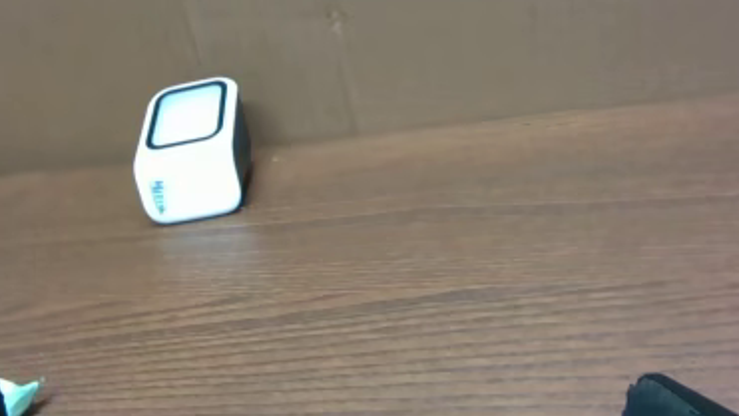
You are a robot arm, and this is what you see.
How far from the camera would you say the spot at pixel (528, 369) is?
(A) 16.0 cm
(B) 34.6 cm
B
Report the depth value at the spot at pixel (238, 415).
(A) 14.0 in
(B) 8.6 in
A
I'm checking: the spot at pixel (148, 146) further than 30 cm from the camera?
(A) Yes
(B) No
A
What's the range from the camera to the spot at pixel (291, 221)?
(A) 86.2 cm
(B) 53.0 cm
B
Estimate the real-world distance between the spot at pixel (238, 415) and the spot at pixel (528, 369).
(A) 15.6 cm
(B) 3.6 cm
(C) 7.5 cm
A
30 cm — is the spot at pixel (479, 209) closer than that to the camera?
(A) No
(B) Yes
A
